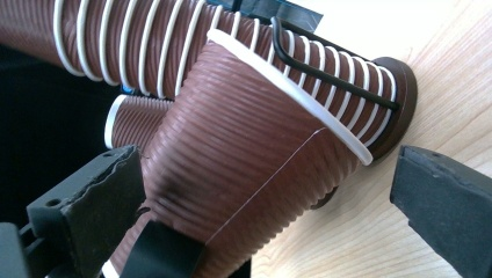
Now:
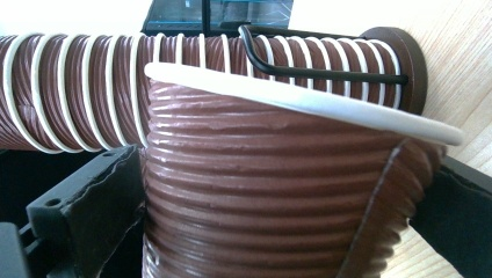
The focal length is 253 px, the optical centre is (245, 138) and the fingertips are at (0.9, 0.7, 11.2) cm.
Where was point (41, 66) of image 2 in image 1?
out of view
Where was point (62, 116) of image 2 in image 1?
[97, 43]
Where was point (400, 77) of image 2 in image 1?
[393, 103]
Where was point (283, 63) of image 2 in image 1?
[301, 59]
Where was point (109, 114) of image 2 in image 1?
[139, 55]
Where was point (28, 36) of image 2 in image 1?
out of view
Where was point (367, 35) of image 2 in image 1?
[378, 61]
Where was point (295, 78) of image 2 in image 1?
[307, 74]
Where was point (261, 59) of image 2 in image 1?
[284, 49]
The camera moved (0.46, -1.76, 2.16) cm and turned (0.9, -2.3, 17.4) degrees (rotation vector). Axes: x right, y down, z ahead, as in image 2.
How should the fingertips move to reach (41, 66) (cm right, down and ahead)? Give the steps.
Same point in image 1: out of view, so can't triangulate
Depth ≈ 15.1 cm
Right of the camera ≈ -12.3 cm
Down from the camera ≈ -4.4 cm
Offset = (right, down, depth) - fingertips = (-12.3, -4.4, 15.1) - (0.9, 0.7, 11.2) = (-13.2, -5.1, 3.9) cm
Between the fingers? no
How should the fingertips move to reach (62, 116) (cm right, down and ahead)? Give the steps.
Same point in image 1: (97, 43)
Lens distortion: small
Corrected for the turn = (97, 43) rotated by (-0.9, 2.3, -17.4) degrees = (91, 95)
Shift in x = 91 - 62 = 29 px
Pixels from centre = 91 - 245 = -154 px
Depth = (focal length × move right - pixels from centre × move ahead) / shift = (253 × 0.46 - (-154) × 2.16) / 29 = (116.38 - (-332.64)) / 29 = 449.02 / 29 = 15.5 cm
Right of the camera = (x - centre x) × depth / focal length = (62 - 245) × 15.5 / 253 = -11.2 cm
Down from the camera = (y - centre y) × depth / focal length = (116 - 138) × 15.5 / 253 = -1.3 cm
Offset = (right, down, depth) - fingertips = (-11.2, -1.3, 15.5) - (0.9, 0.7, 11.2) = (-12.1, -2.0, 4.3) cm
Between the fingers? no
